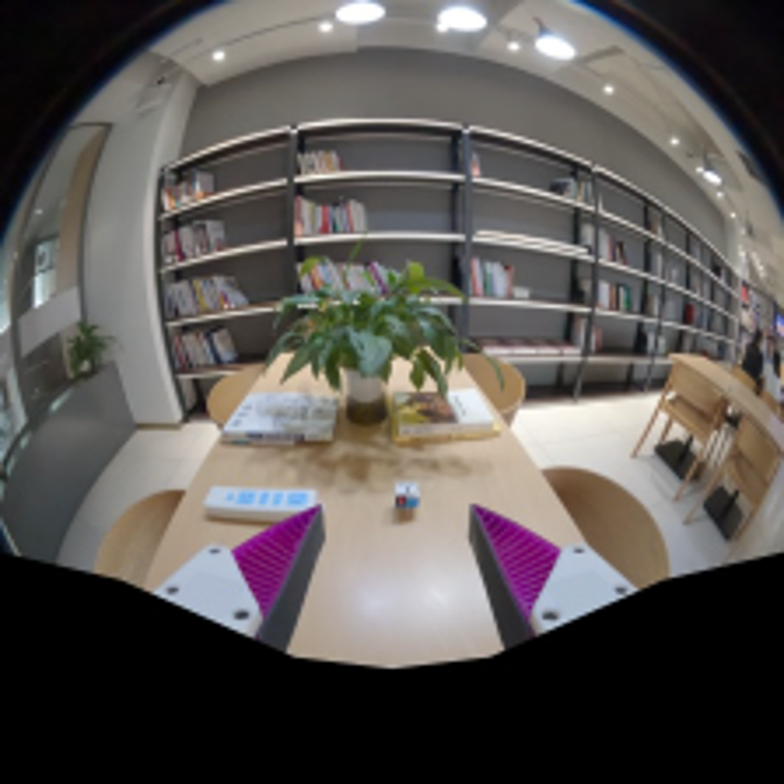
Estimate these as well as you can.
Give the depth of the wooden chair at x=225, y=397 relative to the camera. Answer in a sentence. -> I'd estimate 922 millimeters.
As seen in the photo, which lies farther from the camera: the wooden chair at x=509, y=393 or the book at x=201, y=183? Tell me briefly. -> the book
